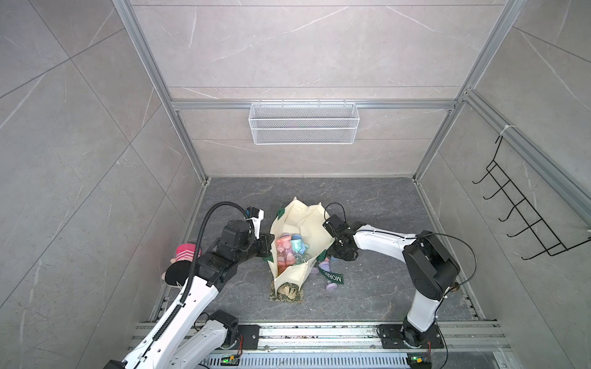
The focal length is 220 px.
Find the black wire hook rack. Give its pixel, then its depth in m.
(553, 245), 0.594 m
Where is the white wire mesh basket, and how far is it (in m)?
(325, 127), 0.956 m
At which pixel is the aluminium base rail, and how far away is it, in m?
(284, 345), 0.743 m
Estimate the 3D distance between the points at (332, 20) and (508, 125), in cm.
65.6
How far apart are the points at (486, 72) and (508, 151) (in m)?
0.325
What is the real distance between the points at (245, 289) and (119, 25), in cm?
97.2
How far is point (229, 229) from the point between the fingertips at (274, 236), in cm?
23.7
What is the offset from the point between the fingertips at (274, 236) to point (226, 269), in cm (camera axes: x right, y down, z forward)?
-8.0, 3.1, -24.0
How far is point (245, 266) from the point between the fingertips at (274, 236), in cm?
26.2
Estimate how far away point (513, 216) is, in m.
0.722
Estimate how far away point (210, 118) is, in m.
1.006
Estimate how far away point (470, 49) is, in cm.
80.2
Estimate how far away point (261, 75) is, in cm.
86.1
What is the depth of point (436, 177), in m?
1.135
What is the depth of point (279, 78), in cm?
86.4
